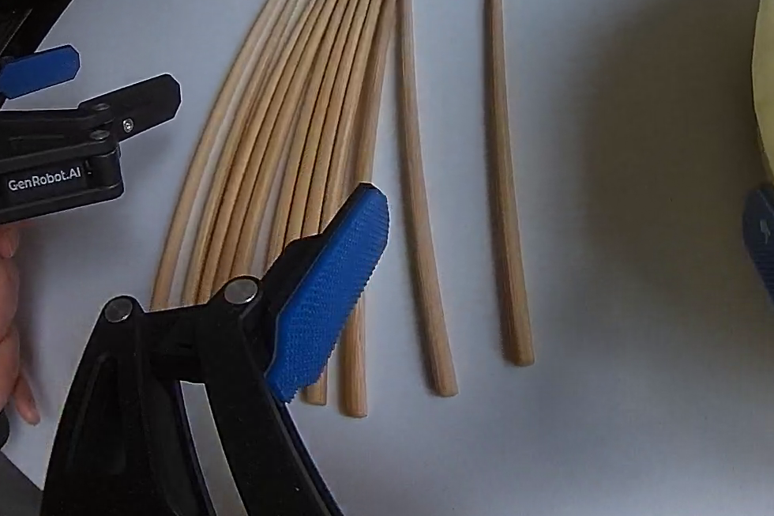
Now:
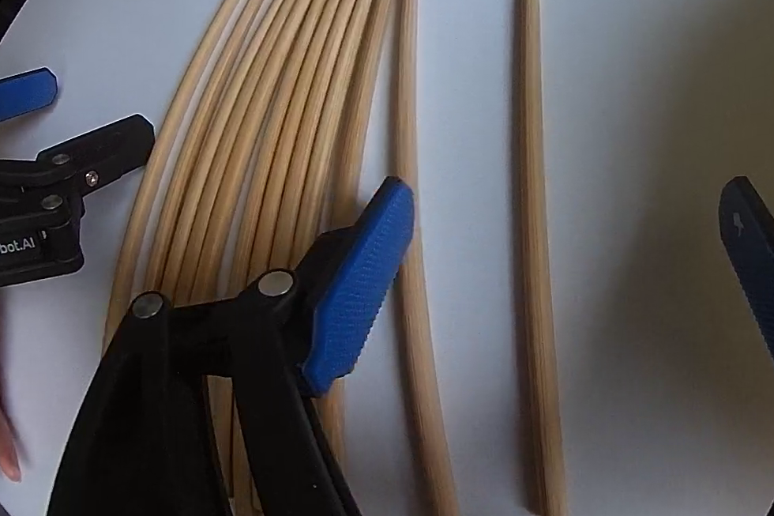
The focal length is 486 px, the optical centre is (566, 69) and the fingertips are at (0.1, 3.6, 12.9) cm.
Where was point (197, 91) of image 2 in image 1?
[235, 94]
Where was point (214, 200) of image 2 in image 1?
[253, 183]
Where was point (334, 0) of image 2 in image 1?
[346, 24]
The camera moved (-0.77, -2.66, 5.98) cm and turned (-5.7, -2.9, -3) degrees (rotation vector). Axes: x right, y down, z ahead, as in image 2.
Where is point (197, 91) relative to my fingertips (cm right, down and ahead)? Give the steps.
In image 1: (235, 94)
Lens distortion: too large to triangulate
Depth ~ 15.5 cm
Right of the camera ~ -15.0 cm
Down from the camera ~ 0.9 cm
Offset = (right, down, depth) - fingertips = (-15.0, 0.9, 15.5) - (0.1, 3.6, 12.9) = (-15.1, -2.7, 2.6) cm
Would closing now pinch that exact spot? no
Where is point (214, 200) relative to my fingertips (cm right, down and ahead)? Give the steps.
In image 1: (253, 183)
Lens distortion: too large to triangulate
Depth ~ 12.3 cm
Right of the camera ~ -11.4 cm
Down from the camera ~ 4.2 cm
Offset = (right, down, depth) - fingertips = (-11.4, 4.2, 12.3) - (0.1, 3.6, 12.9) = (-11.5, 0.6, -0.6) cm
Would closing now pinch that exact spot? no
